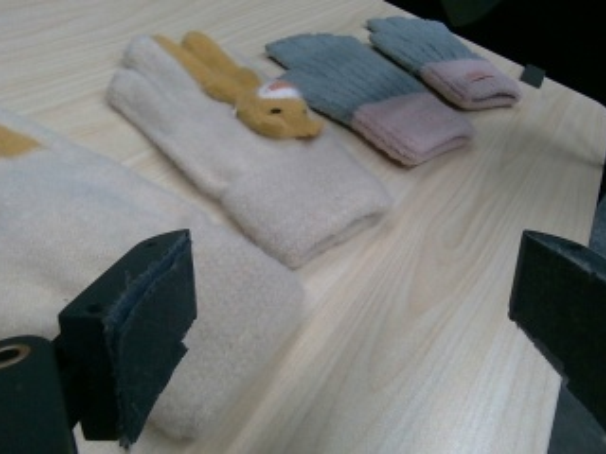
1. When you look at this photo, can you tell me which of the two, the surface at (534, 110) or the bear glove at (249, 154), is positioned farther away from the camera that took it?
the surface at (534, 110)
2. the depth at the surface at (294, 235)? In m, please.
0.181 m
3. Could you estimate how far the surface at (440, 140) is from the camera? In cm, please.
25.2 cm
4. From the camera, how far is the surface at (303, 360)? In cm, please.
16.0 cm
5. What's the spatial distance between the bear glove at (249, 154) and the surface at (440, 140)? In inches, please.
4.7 in
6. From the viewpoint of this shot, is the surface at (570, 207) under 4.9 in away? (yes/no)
no
